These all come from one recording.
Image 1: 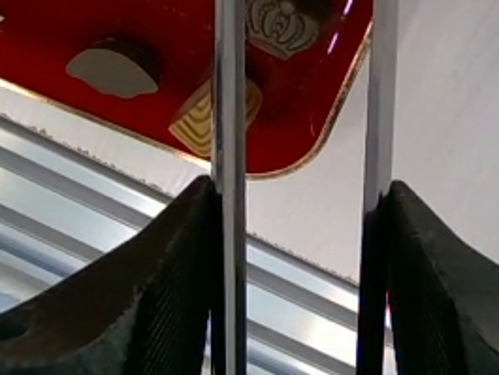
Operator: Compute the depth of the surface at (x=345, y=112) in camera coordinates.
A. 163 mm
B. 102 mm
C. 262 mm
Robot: C
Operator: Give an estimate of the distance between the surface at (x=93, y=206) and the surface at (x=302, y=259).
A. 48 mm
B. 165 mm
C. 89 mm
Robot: C
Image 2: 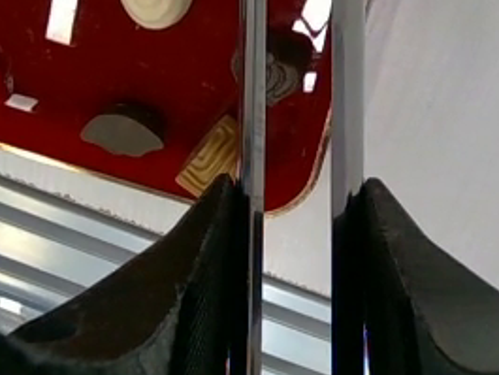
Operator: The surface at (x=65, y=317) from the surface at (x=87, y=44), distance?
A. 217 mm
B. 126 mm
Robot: A
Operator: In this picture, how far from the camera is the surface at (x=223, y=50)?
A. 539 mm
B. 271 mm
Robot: B
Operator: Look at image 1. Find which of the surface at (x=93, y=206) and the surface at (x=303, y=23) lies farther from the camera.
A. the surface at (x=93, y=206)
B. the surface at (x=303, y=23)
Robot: A
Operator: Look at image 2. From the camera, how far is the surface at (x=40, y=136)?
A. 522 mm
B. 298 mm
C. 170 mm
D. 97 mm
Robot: B
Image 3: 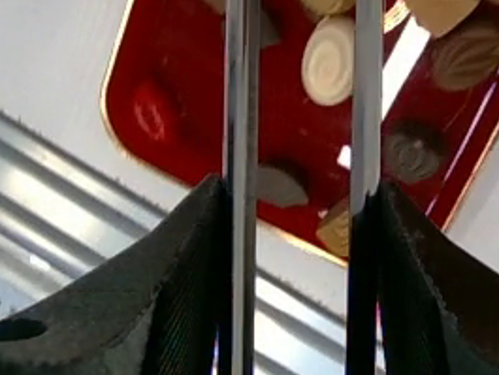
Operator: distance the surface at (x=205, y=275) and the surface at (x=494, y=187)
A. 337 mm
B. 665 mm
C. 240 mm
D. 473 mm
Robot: C
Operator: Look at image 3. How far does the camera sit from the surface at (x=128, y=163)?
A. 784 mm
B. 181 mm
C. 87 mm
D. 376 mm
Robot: D
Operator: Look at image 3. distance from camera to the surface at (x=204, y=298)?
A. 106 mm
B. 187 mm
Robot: A
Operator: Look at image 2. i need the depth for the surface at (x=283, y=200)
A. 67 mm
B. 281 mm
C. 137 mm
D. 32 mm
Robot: B
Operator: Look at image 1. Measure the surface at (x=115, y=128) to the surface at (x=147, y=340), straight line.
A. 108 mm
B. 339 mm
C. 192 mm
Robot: C
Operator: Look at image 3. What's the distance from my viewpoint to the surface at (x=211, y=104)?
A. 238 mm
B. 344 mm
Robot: B
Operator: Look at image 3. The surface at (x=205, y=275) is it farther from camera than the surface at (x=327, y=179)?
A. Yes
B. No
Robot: B
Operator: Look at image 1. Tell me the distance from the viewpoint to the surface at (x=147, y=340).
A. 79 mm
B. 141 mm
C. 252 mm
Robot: A
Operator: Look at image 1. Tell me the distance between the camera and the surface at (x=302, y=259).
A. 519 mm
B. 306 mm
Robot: B
